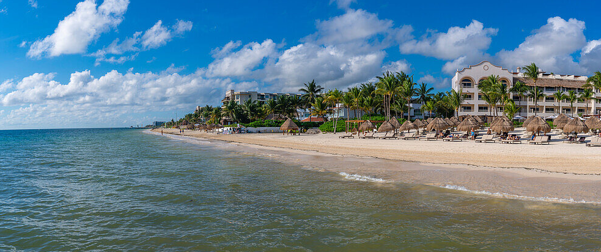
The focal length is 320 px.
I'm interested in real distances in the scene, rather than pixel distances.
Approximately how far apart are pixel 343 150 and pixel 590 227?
1868cm

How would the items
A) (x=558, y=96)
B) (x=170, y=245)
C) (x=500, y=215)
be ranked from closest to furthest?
(x=170, y=245) → (x=500, y=215) → (x=558, y=96)

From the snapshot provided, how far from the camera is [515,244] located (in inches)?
236

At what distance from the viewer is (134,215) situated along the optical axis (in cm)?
849

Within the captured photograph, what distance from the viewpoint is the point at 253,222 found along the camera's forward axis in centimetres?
777

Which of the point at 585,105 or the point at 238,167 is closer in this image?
the point at 238,167

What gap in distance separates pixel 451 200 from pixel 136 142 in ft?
168

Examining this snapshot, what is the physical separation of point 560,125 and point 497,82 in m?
33.3

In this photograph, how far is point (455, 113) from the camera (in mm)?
59716

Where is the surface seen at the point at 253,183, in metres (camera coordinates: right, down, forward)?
(-1.89, 2.31, 12.80)

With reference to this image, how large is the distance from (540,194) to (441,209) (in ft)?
11.6

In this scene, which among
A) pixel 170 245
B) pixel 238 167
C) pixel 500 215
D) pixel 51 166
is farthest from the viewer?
pixel 51 166

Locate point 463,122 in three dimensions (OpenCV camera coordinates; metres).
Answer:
(15.14, -0.36, 29.50)

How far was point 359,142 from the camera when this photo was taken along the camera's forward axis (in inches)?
1233

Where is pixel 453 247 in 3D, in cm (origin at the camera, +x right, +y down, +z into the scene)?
(287, 228, 594)

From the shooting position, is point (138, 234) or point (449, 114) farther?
point (449, 114)

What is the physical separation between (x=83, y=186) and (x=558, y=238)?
15341 mm

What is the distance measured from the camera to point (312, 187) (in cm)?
1143

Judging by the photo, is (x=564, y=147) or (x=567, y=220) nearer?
(x=567, y=220)

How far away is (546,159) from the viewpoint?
1568 cm

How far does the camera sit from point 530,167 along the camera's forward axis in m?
13.8

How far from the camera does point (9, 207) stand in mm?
9850

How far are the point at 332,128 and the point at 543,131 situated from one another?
31.5m
